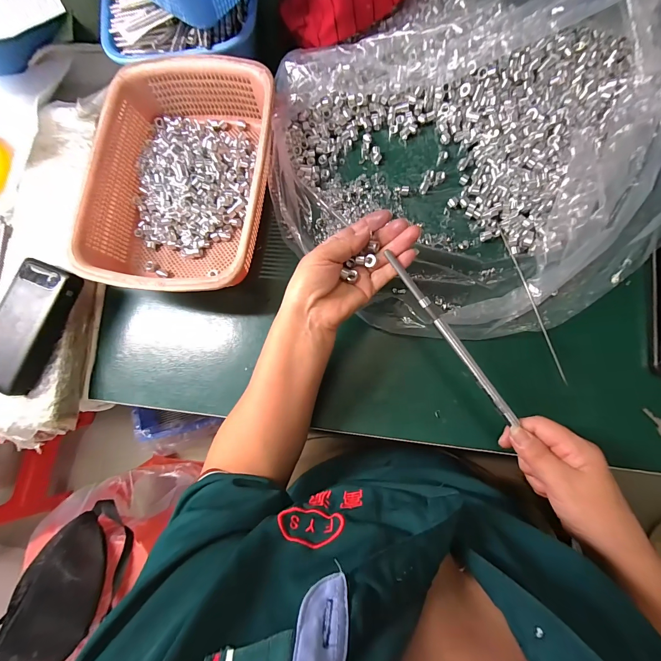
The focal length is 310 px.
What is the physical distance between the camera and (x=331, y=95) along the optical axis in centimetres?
40.9

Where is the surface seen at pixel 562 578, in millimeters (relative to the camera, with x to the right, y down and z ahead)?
(154, 165, 207)

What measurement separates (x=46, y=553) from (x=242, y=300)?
0.630 meters

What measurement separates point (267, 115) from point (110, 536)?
2.590 ft

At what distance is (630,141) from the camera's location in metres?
0.349

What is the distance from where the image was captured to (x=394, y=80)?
0.407 m

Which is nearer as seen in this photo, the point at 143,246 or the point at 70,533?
the point at 143,246

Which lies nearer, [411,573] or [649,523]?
[411,573]

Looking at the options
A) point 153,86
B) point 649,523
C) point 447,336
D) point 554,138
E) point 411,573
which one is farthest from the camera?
point 649,523

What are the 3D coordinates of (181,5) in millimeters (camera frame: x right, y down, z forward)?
(-171, -373, 358)

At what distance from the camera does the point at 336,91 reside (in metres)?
0.408

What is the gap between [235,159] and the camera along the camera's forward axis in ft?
1.378

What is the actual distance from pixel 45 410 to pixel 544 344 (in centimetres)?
57.8

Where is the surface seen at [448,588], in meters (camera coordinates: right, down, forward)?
(0.074, 0.162, 0.196)

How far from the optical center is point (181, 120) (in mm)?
441

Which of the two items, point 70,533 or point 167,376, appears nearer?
point 167,376

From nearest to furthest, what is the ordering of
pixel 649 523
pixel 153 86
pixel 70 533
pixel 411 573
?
pixel 411 573 → pixel 153 86 → pixel 70 533 → pixel 649 523

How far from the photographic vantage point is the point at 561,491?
0.885 ft

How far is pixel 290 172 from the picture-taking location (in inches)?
16.17

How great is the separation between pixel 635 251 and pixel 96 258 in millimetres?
614

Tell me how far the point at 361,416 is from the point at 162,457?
3.123 feet

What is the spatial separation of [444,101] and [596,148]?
18.7 cm

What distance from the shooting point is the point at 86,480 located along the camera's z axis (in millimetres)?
1155
